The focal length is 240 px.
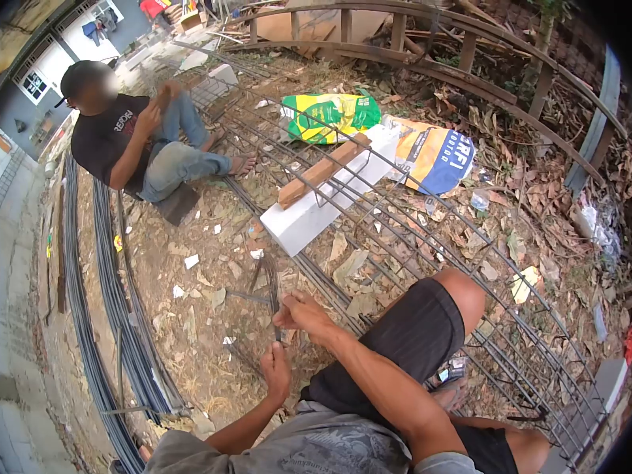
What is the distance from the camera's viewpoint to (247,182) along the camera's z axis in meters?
1.054

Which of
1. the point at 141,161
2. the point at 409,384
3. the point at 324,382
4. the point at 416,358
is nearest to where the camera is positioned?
the point at 409,384

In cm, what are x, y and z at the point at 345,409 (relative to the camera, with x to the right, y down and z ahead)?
(6.6, 34.1, 39.1)

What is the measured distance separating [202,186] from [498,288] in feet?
4.463

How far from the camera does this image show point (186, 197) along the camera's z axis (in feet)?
3.288

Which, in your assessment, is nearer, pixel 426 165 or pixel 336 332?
pixel 336 332

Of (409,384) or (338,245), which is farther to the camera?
(338,245)

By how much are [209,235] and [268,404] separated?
30.99 inches

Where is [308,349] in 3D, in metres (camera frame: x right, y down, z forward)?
(-0.022, 0.374, 0.752)

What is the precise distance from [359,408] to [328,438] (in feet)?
0.428

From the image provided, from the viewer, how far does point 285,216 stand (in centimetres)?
72.6

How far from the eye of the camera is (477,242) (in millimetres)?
748

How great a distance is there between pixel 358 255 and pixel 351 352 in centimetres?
48.8

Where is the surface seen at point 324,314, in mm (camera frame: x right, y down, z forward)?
(17, 144, 436)

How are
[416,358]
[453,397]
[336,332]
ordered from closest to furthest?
[416,358]
[336,332]
[453,397]

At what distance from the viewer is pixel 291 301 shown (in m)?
0.467

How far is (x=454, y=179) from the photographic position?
84.8 centimetres

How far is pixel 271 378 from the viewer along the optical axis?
1.543 feet

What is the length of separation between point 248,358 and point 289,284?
0.325 metres

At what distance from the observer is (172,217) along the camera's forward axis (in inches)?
39.31

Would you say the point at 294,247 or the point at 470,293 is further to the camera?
the point at 294,247

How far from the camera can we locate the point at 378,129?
0.817 metres

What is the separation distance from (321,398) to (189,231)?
0.923 metres
